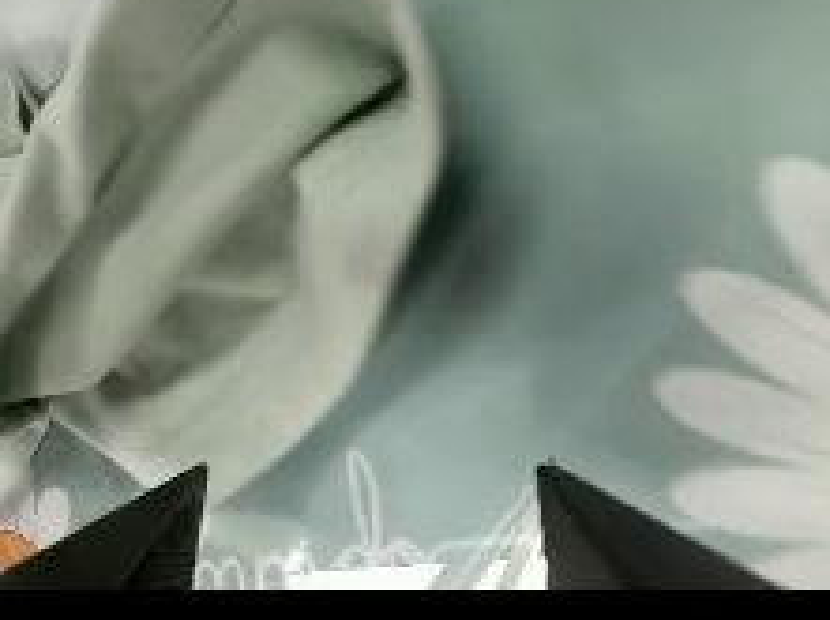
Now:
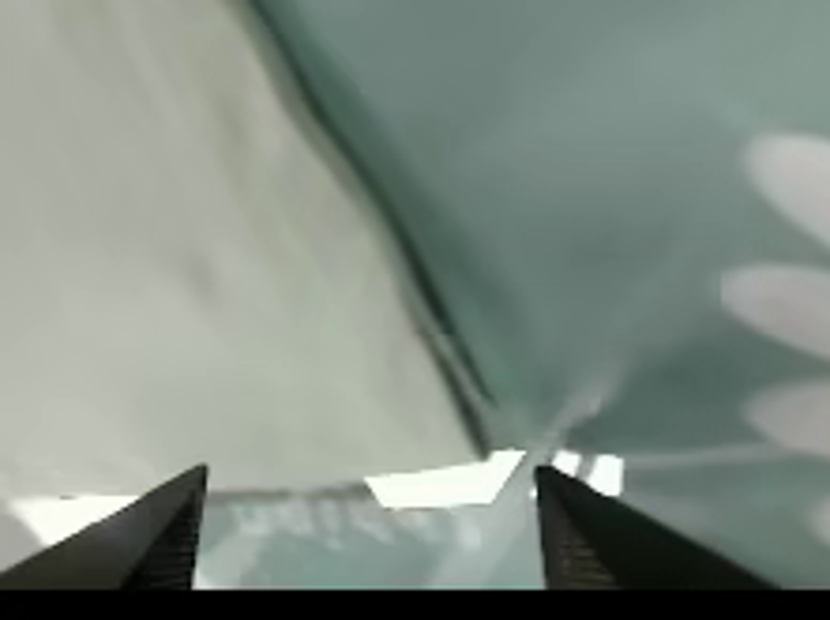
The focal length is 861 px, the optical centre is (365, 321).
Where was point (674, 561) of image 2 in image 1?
on the gripper
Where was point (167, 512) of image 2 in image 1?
on the gripper
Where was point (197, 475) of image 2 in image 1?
on the gripper
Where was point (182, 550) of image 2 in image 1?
on the gripper
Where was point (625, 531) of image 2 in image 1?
on the gripper
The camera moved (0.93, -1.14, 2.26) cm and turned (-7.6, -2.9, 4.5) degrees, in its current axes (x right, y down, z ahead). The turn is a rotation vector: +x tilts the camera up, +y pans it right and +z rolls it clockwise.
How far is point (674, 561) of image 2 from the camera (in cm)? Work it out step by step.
In image 1: it moves with the camera, so can't triangulate
Depth ≈ 14.2 cm
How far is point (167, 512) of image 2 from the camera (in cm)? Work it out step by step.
In image 1: it moves with the camera, so can't triangulate
Depth ≈ 16.3 cm
